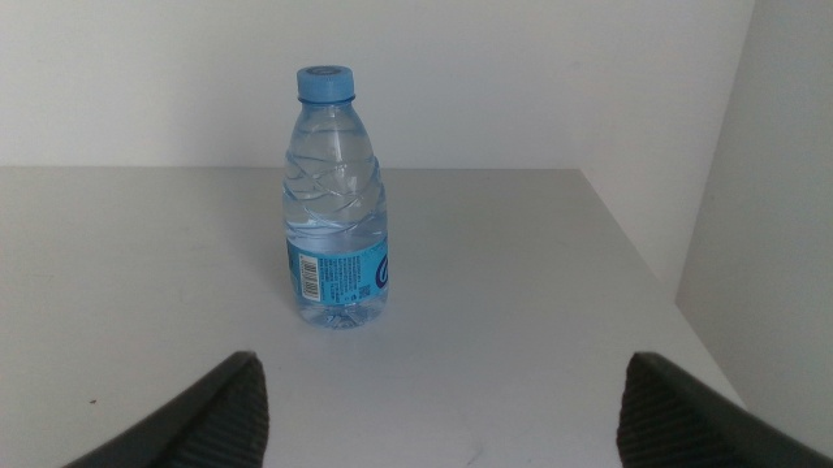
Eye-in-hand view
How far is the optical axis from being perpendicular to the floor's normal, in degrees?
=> 29
